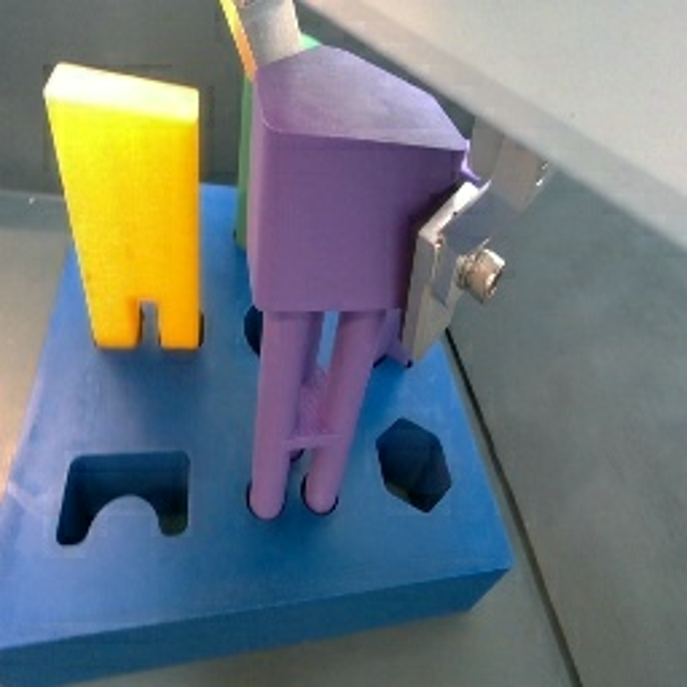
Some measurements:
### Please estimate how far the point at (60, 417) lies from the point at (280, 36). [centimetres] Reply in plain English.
Straight-line distance, the point at (60, 417) to the point at (280, 36): 16.1 cm.

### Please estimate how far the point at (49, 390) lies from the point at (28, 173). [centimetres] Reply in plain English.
Straight-line distance, the point at (49, 390) to the point at (28, 173): 20.7 cm.

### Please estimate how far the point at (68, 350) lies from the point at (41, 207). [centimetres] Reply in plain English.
Straight-line distance, the point at (68, 350) to the point at (41, 207): 17.5 cm.

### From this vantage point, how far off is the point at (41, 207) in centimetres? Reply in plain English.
The point at (41, 207) appears at a camera distance of 33.2 cm.

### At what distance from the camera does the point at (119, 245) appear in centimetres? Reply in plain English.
The distance between the lens and the point at (119, 245) is 18.8 cm.

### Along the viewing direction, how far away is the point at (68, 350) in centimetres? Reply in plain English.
Relative to the camera, the point at (68, 350) sits at a depth of 21.4 cm.

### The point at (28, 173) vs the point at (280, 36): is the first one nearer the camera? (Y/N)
N

